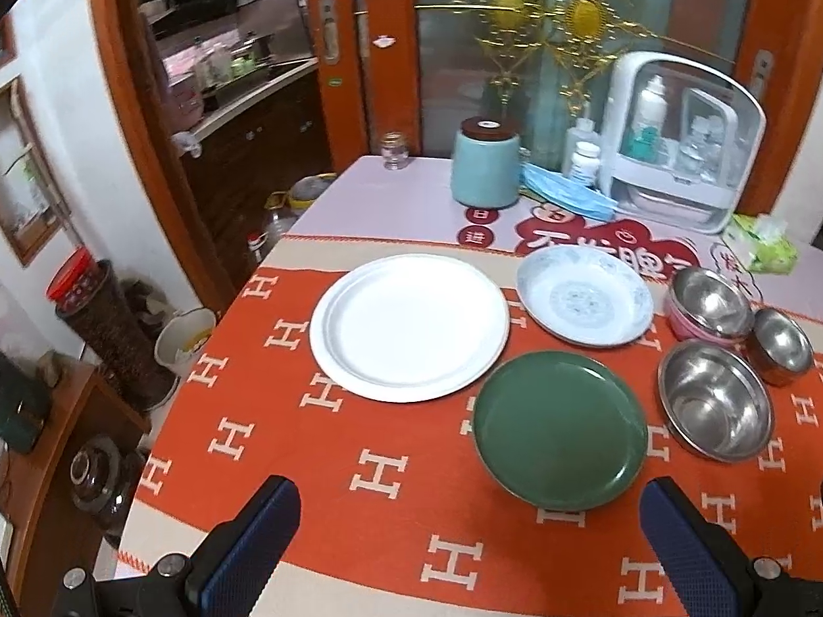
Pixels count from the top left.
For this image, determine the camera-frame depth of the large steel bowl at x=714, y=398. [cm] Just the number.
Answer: 41.1
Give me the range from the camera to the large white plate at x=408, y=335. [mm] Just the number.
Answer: 462
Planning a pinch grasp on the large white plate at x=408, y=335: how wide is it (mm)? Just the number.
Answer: 231
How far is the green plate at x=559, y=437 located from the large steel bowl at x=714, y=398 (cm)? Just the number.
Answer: 20.4
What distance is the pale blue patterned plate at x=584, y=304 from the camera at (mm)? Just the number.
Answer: 497
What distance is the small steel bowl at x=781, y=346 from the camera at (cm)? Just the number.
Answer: 42.7
